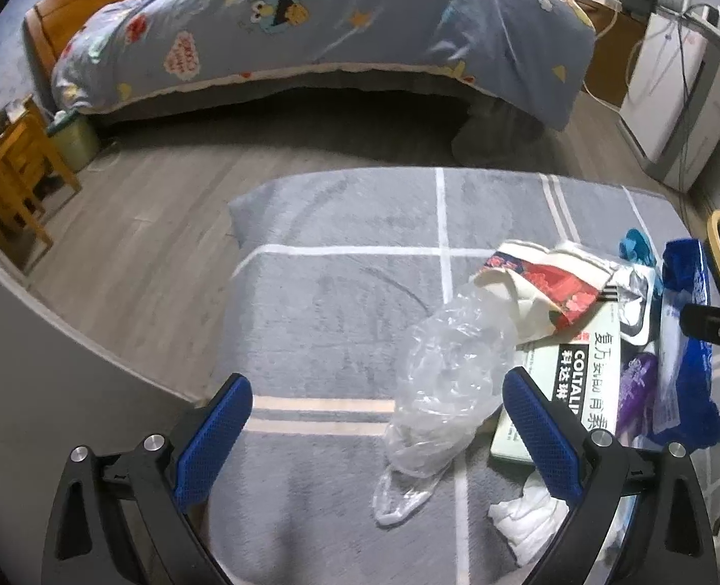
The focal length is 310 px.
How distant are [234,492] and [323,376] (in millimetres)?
98

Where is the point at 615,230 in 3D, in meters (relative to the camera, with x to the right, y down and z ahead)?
(0.263, -0.063, 0.239)

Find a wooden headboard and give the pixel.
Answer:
(42, 36)

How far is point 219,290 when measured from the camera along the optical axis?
507 mm

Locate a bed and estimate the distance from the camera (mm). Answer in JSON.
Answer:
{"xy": [327, 27], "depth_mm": 469}

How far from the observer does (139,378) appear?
0.776 ft

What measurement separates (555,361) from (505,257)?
86 mm

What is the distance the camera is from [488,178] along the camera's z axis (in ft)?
0.905

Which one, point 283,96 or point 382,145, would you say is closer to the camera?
point 382,145

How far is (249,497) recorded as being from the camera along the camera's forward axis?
0.502 feet

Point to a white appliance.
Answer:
(684, 103)

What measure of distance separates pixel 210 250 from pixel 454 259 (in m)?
0.489

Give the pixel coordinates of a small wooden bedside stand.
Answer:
(11, 174)

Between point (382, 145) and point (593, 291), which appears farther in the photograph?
point (382, 145)

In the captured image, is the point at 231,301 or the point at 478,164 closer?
the point at 231,301

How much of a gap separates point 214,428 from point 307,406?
0.354 ft

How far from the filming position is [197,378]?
0.428m

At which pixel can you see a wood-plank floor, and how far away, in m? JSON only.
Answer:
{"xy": [140, 216], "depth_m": 0.639}

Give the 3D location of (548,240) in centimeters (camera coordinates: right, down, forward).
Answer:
(16.6, -4.6, 23.8)

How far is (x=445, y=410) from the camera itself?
5.43 inches

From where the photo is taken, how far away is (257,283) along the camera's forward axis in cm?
23.0

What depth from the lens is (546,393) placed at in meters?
0.149
